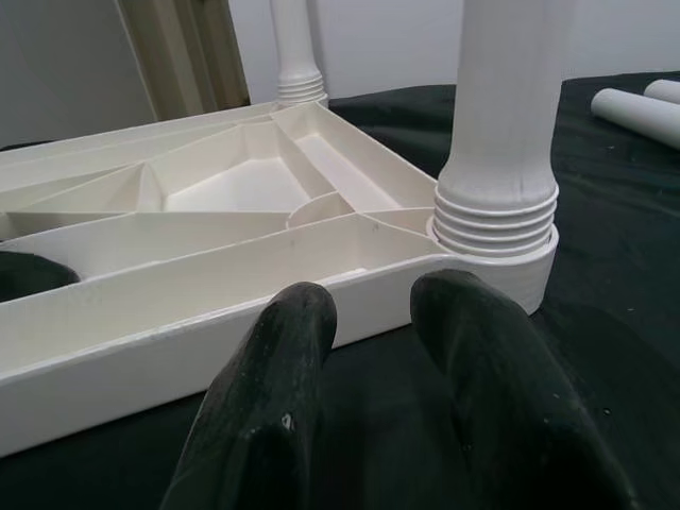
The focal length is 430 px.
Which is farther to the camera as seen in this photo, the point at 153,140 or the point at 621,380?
the point at 153,140

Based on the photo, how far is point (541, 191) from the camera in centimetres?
15.0

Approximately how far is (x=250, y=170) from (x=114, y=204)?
0.121m

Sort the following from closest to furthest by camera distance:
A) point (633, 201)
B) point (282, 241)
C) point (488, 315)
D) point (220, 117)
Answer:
point (488, 315) < point (282, 241) < point (633, 201) < point (220, 117)

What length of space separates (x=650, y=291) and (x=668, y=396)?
0.061 m

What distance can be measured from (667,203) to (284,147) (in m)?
0.266

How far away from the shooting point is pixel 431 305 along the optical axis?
91 millimetres

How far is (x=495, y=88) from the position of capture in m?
0.134

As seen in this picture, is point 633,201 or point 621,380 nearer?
point 621,380

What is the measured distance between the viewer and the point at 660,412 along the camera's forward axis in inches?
5.24

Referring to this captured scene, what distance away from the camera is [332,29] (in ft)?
1.788

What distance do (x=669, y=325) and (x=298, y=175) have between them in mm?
239

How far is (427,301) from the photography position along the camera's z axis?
0.093 metres

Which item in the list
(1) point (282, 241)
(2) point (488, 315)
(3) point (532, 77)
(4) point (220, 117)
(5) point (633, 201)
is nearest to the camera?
(2) point (488, 315)

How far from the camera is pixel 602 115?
0.378 metres

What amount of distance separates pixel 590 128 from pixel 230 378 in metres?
0.414

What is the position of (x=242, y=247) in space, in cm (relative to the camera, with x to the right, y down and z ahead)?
(-3.9, -0.1, 17.6)

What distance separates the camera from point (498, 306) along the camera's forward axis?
0.074 m

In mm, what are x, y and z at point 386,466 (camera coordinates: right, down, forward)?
(14, 64, 126)

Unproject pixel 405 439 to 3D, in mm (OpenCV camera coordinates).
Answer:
(21, 59, 133)

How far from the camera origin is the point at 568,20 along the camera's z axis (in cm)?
12.5

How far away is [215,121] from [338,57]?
0.255 metres

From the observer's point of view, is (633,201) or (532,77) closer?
(532,77)
